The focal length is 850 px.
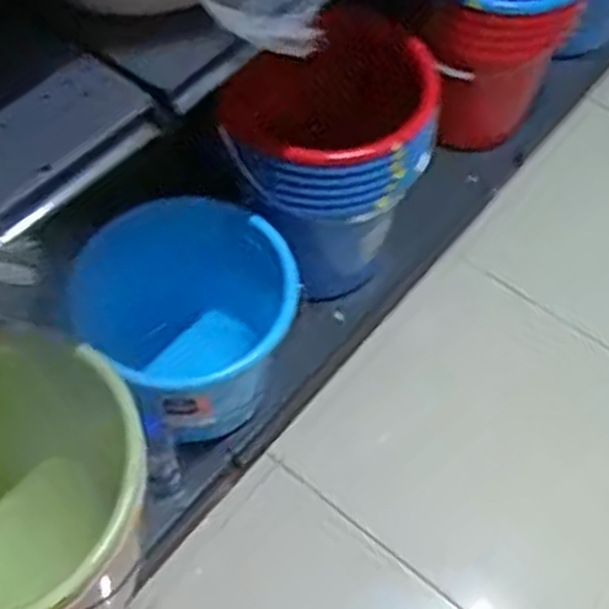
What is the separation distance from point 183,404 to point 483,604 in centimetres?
113.5

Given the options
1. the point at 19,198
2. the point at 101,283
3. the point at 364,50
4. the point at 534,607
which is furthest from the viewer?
the point at 534,607

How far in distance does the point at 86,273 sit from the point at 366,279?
0.600 metres

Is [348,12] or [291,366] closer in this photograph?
[348,12]

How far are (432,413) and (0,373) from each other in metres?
1.143

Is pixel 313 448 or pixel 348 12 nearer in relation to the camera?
pixel 348 12

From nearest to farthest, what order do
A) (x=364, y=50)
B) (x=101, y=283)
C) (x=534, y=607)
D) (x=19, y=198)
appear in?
(x=19, y=198), (x=101, y=283), (x=364, y=50), (x=534, y=607)

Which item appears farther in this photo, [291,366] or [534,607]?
[534,607]

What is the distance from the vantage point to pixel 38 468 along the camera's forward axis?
1373 millimetres

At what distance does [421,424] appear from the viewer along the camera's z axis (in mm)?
2141

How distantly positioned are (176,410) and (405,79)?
2.263 ft

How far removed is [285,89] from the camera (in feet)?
4.331

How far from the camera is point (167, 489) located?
1.354m

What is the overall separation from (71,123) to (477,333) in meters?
1.469

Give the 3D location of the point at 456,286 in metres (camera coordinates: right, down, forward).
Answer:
(0.357, -0.043, 2.020)

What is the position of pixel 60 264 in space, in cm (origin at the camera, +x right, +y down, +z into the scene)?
(-34.9, -5.7, 119.9)

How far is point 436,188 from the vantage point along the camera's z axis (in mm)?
1638

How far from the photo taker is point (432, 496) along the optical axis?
212.2 centimetres

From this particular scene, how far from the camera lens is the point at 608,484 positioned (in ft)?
6.676

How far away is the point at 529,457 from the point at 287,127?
111.8 centimetres

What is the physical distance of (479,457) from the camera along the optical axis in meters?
2.117

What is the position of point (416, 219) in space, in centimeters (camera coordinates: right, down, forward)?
(21.6, -16.5, 163.7)

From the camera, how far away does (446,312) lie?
205.8 cm
